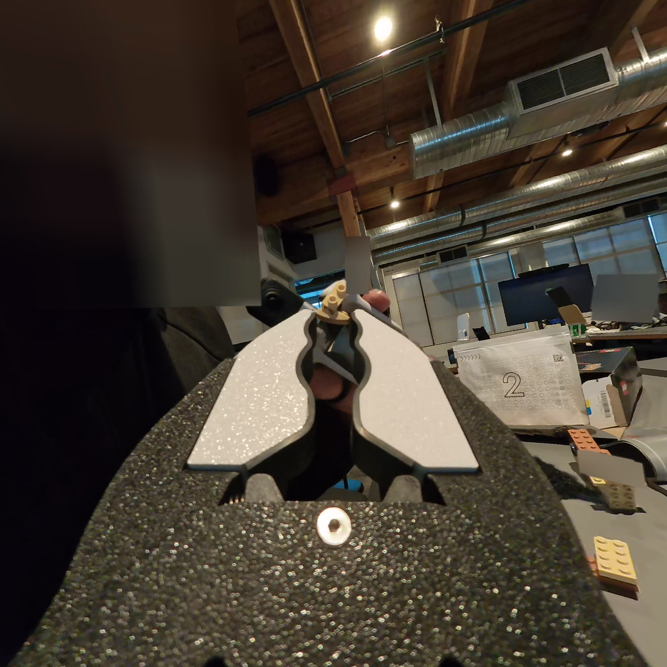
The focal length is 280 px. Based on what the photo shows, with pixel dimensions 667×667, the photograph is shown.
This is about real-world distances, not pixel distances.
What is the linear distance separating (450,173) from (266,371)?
512.9 cm

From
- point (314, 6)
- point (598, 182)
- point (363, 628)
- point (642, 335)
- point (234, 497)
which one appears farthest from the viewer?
point (598, 182)

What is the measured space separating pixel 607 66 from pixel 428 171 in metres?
1.384

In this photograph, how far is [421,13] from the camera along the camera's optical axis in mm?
2176

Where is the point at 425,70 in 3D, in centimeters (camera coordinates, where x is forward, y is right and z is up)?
(264.8, 87.0, 249.0)

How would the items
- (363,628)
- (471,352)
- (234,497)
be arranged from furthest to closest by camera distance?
(471,352) > (234,497) > (363,628)

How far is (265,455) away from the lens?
2.56 inches

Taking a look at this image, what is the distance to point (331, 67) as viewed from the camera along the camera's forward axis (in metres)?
2.460

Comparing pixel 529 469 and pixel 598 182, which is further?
pixel 598 182

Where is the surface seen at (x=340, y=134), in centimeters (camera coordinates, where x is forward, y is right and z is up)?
(322.0, 7.8, 229.2)

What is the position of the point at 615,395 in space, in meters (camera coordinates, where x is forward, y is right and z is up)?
(0.376, 0.378, -0.083)

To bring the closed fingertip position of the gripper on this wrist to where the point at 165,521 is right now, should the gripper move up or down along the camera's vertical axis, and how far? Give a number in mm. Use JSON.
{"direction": "down", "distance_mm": 45}

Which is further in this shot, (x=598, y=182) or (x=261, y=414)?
(x=598, y=182)

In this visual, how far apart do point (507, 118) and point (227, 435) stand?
10.976 ft

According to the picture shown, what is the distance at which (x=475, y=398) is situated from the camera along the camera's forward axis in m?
0.081

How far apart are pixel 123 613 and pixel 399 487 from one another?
0.158 ft

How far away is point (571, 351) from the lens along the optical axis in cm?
40.7

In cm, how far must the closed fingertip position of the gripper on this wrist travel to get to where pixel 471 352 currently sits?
43.8

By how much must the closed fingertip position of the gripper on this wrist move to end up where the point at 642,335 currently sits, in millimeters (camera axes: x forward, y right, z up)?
(2007, 2377, -24)

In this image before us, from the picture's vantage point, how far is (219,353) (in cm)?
33.8

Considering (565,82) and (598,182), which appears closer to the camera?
(565,82)

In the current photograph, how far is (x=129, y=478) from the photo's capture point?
0.198 feet

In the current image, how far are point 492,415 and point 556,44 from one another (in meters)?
4.266

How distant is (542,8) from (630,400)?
3.585 m

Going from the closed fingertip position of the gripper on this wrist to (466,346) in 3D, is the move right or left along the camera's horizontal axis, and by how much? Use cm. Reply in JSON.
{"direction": "right", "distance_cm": 24.3}

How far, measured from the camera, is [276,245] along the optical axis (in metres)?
4.319

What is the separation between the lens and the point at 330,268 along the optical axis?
16.066 feet
